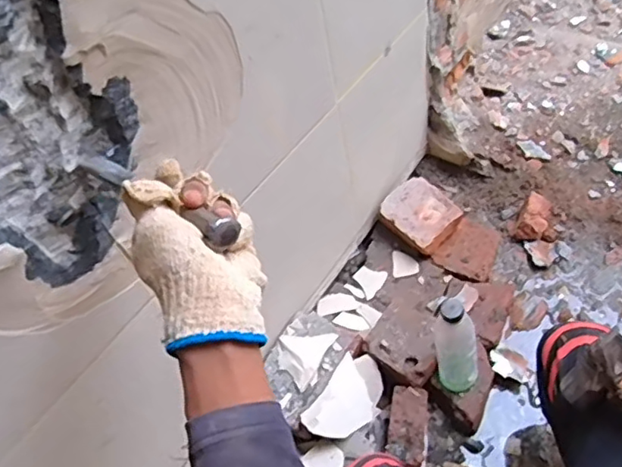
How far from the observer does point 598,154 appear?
104.6 centimetres

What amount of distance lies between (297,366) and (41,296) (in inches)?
16.05

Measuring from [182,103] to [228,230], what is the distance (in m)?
0.194

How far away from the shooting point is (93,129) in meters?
0.493

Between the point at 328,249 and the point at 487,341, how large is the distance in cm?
28.9

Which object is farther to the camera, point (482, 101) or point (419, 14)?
point (482, 101)

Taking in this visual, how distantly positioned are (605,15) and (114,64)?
1281 millimetres

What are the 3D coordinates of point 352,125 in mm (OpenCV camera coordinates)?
(61, -153, 805)

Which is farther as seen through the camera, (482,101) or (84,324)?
(482,101)

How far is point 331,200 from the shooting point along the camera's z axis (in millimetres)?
825

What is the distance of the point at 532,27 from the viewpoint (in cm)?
130.6

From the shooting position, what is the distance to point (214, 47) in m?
0.539

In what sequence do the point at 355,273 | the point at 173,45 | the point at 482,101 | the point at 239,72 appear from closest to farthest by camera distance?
the point at 173,45 < the point at 239,72 < the point at 355,273 < the point at 482,101

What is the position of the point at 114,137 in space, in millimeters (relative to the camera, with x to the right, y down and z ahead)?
(-160, -81, 508)

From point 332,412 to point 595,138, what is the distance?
733 mm

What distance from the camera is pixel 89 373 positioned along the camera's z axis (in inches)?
23.48

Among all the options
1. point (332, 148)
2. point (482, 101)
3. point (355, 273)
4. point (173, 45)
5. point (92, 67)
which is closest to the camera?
point (92, 67)

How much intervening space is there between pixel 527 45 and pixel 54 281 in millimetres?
1143

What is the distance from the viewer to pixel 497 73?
4.016 ft

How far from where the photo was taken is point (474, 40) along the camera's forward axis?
4.175 feet

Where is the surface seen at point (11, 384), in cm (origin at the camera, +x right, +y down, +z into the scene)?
(-24.0, 12.2, 52.6)

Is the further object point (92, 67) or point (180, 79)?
point (180, 79)

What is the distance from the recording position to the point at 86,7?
430 millimetres
